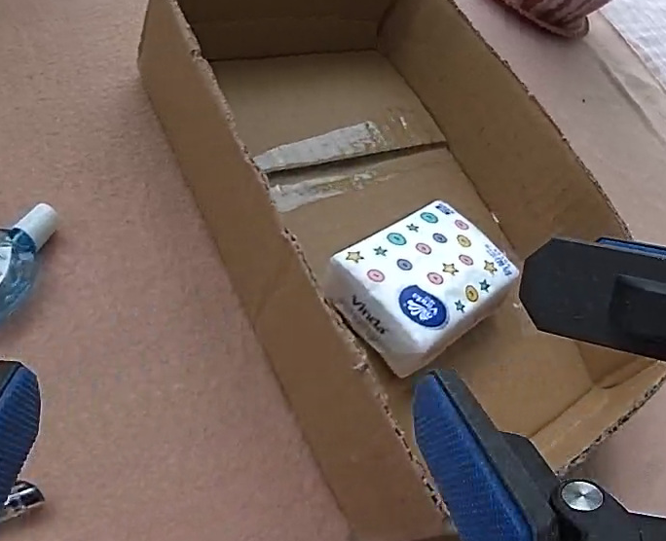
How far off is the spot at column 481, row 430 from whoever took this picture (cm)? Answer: I'd say 9.6 centimetres.
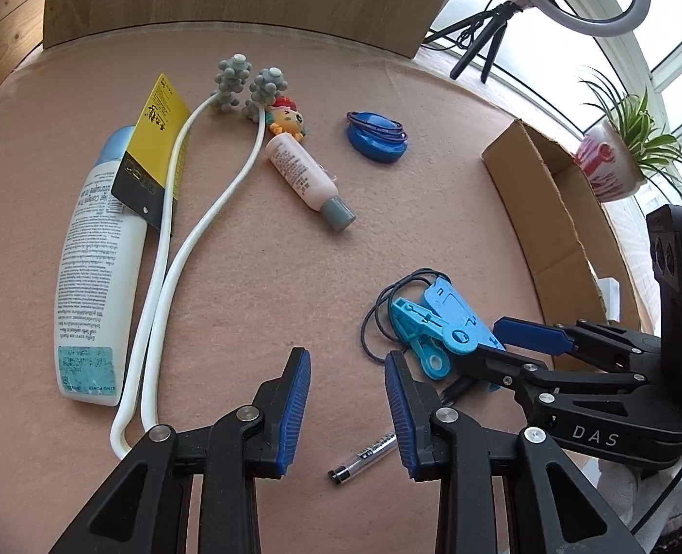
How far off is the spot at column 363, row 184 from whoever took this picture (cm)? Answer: I'd say 20.3 centimetres.
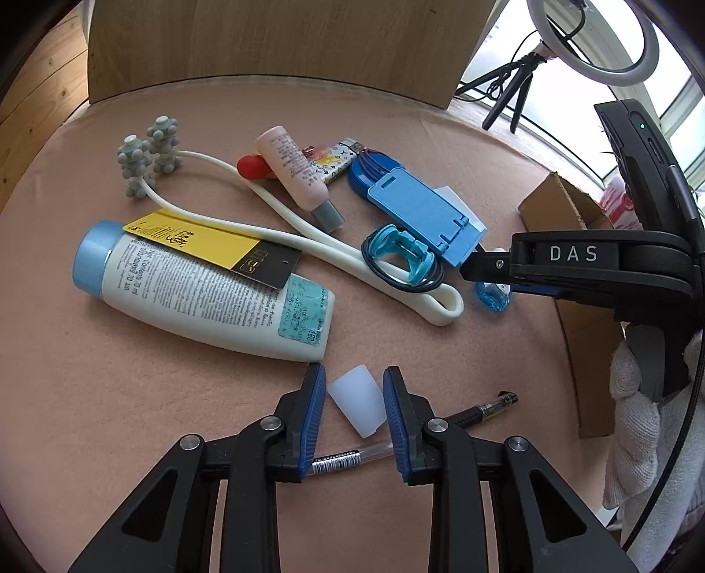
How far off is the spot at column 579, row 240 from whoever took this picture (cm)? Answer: I'd say 7.2 centimetres.
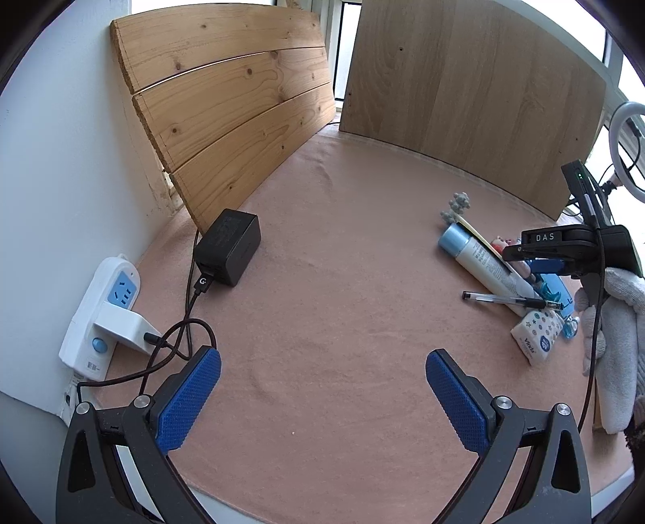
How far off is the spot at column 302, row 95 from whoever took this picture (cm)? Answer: I'd say 35.1 centimetres.
